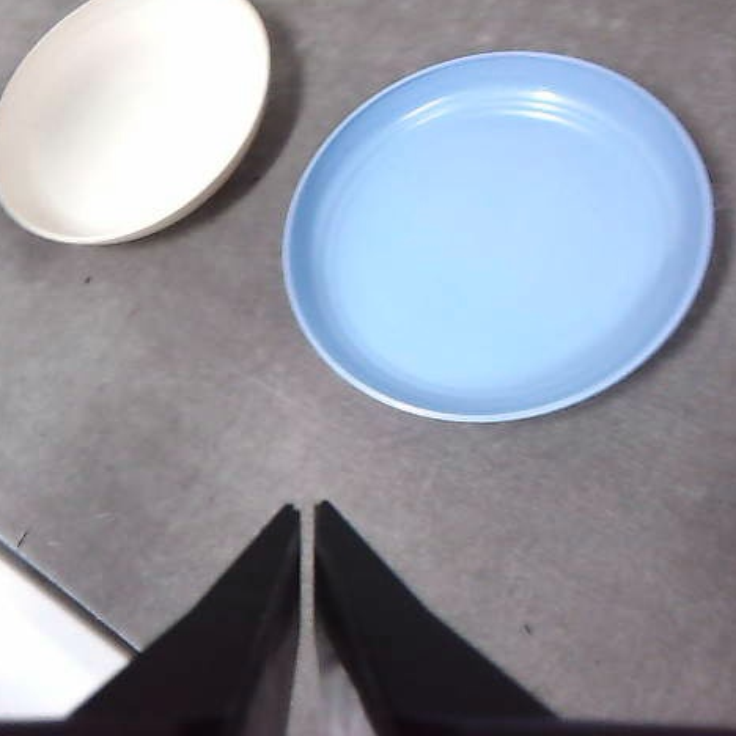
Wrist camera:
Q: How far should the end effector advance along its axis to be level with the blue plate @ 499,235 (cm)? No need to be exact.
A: Roughly 26 centimetres
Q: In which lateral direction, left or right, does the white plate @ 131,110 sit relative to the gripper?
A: Left
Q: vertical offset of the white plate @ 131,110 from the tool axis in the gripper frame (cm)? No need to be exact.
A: 5 centimetres up
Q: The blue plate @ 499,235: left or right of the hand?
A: Right
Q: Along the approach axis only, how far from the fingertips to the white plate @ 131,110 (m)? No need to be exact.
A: Roughly 0.39 metres
